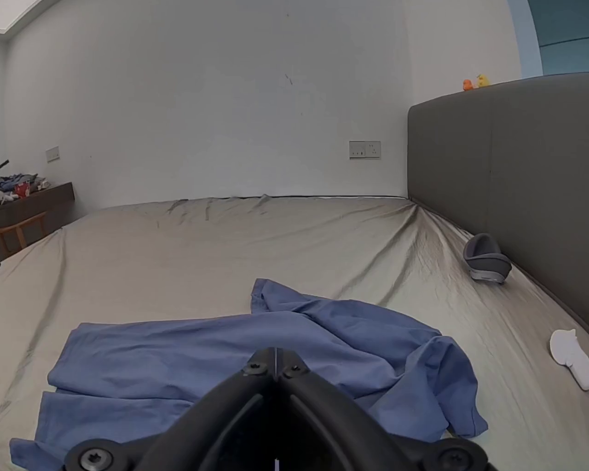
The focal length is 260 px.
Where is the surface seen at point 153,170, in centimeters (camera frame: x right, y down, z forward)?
(-85.2, -40.1, 141.2)

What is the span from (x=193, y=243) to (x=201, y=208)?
48.3cm

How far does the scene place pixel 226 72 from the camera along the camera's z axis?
1.224 metres

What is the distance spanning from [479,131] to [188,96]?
1.402m

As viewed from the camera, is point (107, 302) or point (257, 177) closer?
point (107, 302)

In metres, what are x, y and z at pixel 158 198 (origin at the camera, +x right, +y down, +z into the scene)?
(-0.839, -0.238, 1.470)

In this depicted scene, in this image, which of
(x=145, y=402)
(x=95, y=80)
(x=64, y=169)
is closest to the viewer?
(x=145, y=402)

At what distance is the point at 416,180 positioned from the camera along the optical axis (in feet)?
4.077

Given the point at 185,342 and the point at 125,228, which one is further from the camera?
the point at 125,228

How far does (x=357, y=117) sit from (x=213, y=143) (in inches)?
31.61

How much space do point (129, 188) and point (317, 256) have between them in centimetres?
139.7

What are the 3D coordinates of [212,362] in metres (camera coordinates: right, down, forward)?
(-0.119, 0.188, 0.343)

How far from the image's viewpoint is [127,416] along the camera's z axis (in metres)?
0.236

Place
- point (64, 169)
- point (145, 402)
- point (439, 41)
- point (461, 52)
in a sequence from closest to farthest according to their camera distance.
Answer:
point (145, 402), point (461, 52), point (439, 41), point (64, 169)

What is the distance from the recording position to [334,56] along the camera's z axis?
1.181m

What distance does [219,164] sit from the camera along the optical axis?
140.1 cm

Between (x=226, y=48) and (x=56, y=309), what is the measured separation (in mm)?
1439

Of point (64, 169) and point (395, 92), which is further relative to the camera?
point (64, 169)

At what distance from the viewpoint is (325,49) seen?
1170 millimetres

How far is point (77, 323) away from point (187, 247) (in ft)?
1.391

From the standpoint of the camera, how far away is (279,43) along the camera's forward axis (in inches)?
45.79

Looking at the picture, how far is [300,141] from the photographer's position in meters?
1.353

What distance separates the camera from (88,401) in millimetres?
238
